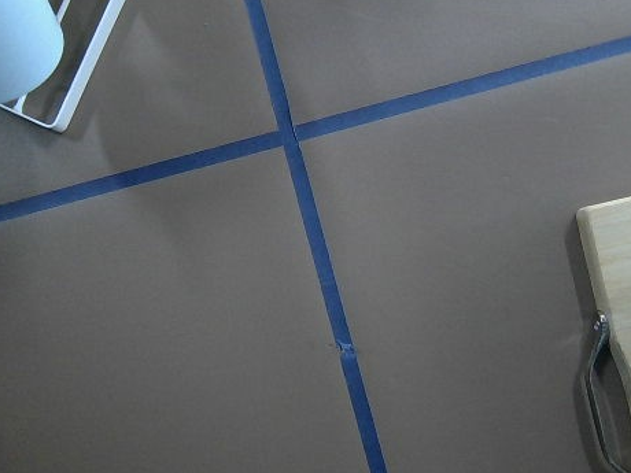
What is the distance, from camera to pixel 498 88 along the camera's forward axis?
0.390 meters

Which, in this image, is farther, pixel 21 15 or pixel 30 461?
pixel 30 461

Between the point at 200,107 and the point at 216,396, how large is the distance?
0.582 ft

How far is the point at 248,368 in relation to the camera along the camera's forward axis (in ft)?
1.271

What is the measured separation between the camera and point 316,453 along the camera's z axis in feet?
1.254

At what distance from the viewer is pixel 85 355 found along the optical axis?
1.287ft

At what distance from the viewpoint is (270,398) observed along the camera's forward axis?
0.386 m

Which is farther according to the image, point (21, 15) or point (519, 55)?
point (519, 55)

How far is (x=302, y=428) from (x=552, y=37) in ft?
0.926

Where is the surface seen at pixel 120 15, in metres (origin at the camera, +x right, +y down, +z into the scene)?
(-0.120, -0.135, 0.404)

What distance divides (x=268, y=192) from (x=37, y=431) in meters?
0.203

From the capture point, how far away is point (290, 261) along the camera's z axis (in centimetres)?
39.0

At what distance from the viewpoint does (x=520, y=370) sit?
0.379 m

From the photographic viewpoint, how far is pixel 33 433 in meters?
0.391

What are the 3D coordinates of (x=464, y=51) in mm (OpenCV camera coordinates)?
(91, -113, 392)

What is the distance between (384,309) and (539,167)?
5.01 inches

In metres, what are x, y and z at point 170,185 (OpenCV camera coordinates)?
(-0.088, -0.031, 0.396)

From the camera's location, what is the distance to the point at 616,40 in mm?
388

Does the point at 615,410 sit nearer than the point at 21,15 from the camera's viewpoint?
No

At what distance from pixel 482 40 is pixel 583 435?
0.247 meters

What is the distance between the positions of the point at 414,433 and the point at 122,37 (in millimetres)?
301
